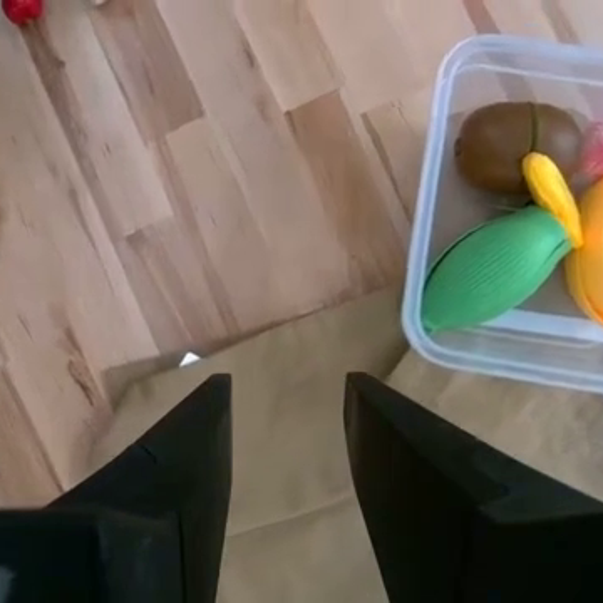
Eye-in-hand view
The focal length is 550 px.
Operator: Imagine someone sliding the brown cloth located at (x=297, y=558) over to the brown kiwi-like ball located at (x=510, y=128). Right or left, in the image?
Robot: right
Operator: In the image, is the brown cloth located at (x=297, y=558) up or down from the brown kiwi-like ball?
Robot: down
